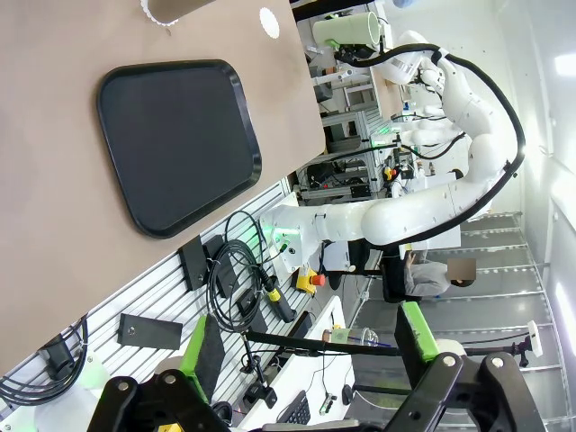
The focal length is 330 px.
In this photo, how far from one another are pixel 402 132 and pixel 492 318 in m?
2.59

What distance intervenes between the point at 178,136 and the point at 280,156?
1.076 ft

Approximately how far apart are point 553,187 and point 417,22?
323.6 centimetres

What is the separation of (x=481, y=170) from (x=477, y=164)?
0.74 inches

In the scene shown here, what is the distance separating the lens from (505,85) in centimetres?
399.6

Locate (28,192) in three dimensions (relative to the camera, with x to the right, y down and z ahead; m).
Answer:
(-0.297, -0.030, 0.293)

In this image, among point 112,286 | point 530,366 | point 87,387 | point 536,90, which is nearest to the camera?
point 112,286

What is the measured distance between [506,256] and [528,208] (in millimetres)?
1126

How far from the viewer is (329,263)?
2.46 m

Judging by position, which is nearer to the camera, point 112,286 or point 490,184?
point 112,286

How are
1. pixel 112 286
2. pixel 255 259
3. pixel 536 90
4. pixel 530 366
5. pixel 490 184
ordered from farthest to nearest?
1. pixel 536 90
2. pixel 530 366
3. pixel 255 259
4. pixel 490 184
5. pixel 112 286

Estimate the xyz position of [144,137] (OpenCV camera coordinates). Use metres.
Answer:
(-0.210, -0.121, 0.447)

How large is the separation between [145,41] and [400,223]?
686 mm

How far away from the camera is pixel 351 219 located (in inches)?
35.45

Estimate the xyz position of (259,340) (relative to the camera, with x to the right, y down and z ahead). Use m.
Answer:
(-0.059, 0.277, 0.703)

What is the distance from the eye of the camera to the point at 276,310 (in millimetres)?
962

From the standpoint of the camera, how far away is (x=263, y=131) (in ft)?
2.39

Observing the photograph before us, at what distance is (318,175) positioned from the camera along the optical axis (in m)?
2.94

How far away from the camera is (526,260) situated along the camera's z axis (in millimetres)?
3820

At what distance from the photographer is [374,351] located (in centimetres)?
57.9

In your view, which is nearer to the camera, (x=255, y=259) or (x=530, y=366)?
(x=255, y=259)

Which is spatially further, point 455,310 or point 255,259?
point 455,310

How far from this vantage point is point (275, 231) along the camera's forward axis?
0.98 meters
